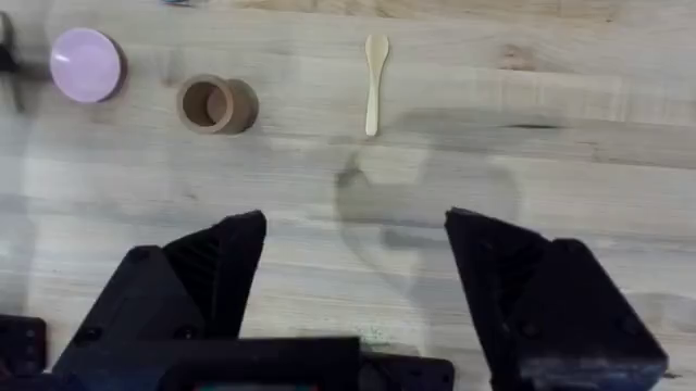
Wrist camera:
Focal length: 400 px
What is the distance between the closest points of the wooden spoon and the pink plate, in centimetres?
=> 26.9
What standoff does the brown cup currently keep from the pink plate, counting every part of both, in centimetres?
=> 9.4
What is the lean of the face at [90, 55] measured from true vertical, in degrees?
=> 83
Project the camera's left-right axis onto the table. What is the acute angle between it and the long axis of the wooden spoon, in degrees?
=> 90
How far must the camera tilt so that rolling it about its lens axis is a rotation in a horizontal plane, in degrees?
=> 9
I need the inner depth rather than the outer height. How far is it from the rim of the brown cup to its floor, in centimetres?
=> 5.7
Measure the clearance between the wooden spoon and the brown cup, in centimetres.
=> 11.8
